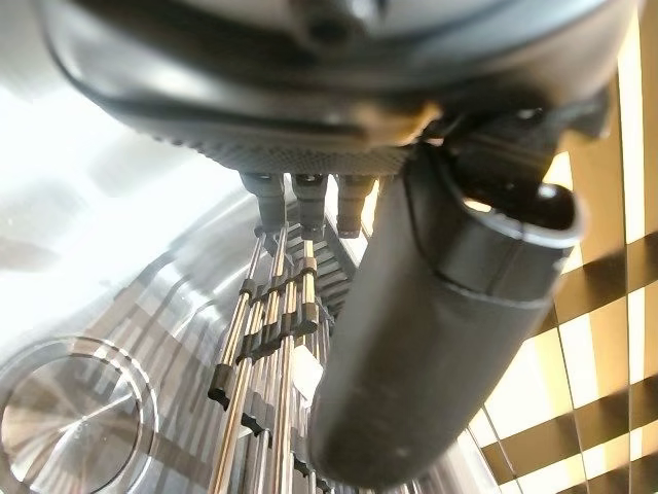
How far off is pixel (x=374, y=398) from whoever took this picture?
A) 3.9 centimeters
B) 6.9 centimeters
B) 6.9 centimeters

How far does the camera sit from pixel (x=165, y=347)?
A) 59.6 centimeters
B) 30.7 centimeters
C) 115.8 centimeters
B) 30.7 centimeters

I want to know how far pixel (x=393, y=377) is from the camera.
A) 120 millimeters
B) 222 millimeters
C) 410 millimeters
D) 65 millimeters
D) 65 millimeters

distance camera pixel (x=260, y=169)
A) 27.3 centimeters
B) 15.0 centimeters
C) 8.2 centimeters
C) 8.2 centimeters

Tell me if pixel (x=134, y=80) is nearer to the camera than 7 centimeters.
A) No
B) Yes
B) Yes

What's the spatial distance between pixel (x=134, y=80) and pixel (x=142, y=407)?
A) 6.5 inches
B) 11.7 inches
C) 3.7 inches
B) 11.7 inches

